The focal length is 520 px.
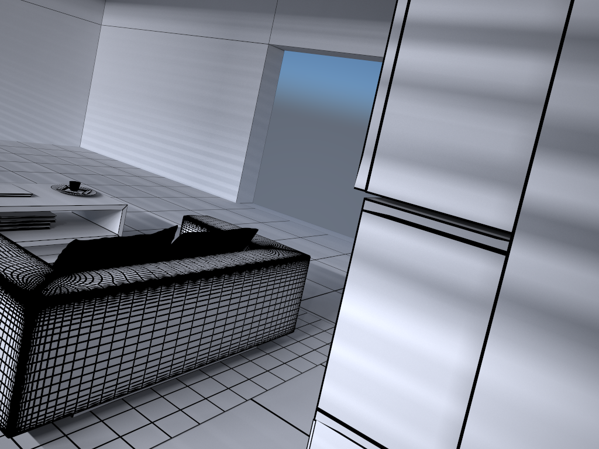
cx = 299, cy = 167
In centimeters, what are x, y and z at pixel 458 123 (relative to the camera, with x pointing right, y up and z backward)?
(25, 7, -80)

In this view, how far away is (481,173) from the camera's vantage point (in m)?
0.78

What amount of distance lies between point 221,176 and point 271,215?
3.41 feet

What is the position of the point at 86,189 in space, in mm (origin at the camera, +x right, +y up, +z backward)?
(-1690, -174, -4087)

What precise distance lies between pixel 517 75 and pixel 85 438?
6.36ft

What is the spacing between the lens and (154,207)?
5.84 m

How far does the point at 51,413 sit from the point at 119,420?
30cm

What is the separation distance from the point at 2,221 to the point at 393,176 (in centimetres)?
339

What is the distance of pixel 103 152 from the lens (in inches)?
353

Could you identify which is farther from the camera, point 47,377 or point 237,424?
point 237,424

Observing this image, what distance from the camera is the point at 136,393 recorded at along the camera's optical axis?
87.5 inches

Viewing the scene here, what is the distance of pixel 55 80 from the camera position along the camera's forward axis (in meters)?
8.74

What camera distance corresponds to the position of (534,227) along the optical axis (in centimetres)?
56

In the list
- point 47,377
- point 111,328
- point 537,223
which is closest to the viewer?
point 537,223

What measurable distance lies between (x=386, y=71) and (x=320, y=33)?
19.1 feet

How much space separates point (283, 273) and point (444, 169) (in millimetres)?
2090

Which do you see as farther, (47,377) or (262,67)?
(262,67)

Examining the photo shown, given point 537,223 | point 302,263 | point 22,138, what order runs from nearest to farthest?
point 537,223, point 302,263, point 22,138

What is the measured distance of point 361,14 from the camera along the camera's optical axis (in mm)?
6183

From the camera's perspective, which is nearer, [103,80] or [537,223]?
[537,223]

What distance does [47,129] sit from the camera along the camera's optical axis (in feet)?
28.9

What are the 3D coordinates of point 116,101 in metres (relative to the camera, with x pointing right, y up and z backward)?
(-3.14, 1.13, -8.82)

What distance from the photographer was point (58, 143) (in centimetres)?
903
